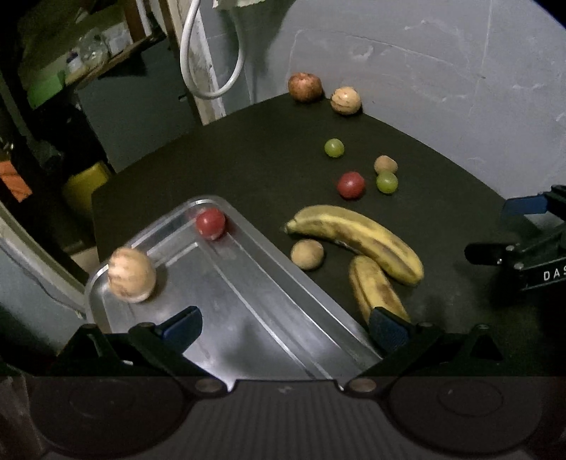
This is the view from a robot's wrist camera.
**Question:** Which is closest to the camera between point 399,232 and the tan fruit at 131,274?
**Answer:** the tan fruit at 131,274

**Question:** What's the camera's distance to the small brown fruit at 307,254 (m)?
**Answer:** roughly 0.228 m

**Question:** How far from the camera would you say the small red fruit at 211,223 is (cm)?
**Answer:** roughly 26.0 cm

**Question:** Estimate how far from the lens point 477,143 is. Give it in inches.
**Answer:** roughly 10.8 in

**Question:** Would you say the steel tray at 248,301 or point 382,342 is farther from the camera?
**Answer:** the steel tray at 248,301

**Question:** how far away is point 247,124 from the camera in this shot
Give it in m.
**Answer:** roughly 0.424 m

